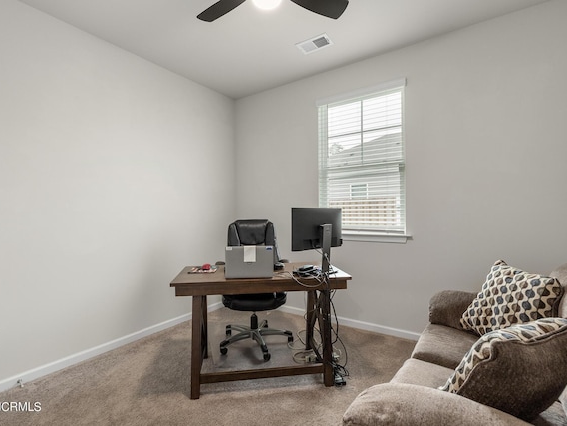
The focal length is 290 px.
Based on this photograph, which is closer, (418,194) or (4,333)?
(4,333)

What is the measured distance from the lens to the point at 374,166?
298cm

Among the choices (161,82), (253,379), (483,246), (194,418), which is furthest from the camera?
(161,82)

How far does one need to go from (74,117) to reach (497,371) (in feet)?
9.95

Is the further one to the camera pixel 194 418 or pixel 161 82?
pixel 161 82

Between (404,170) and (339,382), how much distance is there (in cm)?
192

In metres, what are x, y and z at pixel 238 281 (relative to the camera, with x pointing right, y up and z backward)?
(-0.31, -0.46, -1.96)

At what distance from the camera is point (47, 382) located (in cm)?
204

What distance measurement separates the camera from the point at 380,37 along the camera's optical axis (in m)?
2.62

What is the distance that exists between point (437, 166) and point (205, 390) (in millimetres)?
2595

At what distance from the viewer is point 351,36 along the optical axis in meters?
2.59

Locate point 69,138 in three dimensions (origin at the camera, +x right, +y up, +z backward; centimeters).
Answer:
(-174, 61, -231)

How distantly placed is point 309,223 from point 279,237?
1562 mm

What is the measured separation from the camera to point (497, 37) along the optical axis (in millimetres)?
2405

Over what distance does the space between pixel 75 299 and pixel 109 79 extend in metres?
1.95

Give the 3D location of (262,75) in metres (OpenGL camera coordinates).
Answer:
(-0.24, 1.56, -3.30)

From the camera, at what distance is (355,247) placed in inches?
121

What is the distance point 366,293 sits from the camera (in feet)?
9.93

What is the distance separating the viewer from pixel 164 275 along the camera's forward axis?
3064 millimetres

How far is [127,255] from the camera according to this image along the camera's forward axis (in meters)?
2.72

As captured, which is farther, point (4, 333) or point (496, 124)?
point (496, 124)

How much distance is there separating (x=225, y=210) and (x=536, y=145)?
313 centimetres

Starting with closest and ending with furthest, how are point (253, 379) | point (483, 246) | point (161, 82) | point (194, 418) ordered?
point (194, 418), point (253, 379), point (483, 246), point (161, 82)
